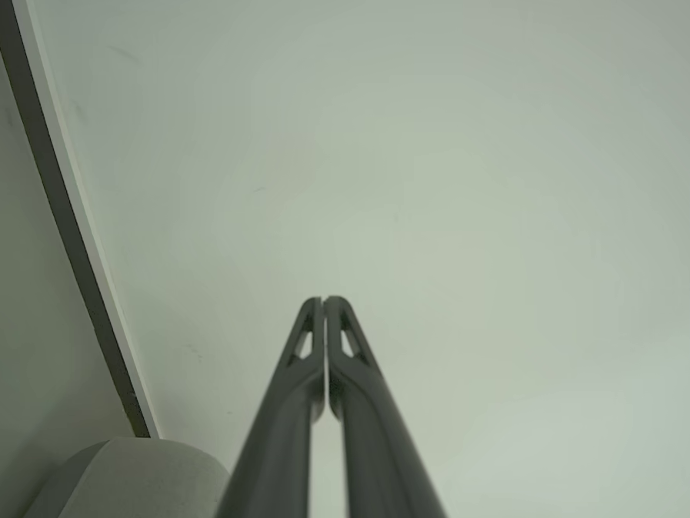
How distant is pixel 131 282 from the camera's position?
67.9 cm

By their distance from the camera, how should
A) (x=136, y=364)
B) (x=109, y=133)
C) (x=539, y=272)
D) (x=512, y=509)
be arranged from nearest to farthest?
(x=109, y=133) < (x=539, y=272) < (x=136, y=364) < (x=512, y=509)

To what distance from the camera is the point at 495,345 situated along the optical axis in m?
0.745

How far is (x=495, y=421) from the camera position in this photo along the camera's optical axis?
2.824ft

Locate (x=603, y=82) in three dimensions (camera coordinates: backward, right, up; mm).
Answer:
(-495, 333, 227)

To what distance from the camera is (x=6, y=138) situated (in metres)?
0.464

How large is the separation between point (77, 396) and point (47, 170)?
41.1 cm

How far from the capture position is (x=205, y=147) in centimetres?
54.1

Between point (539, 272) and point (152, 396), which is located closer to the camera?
point (539, 272)

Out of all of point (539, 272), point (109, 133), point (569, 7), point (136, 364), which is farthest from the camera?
point (136, 364)

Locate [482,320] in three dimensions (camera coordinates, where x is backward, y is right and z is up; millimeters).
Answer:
(-714, 250, -112)

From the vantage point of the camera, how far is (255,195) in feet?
1.916

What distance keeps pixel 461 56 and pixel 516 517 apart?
1.207 metres

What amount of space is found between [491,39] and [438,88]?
8.1cm

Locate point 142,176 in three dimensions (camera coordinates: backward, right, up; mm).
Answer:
(-566, -321, 131)

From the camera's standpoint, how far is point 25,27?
441 millimetres

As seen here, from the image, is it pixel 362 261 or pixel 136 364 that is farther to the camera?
pixel 136 364

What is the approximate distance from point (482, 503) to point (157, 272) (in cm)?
104.3

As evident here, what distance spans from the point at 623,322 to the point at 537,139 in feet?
1.302

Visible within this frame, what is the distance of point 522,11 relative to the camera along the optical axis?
454 mm

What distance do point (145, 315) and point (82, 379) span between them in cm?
15.8

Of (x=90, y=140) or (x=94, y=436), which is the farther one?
(x=94, y=436)

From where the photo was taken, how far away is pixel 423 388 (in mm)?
820
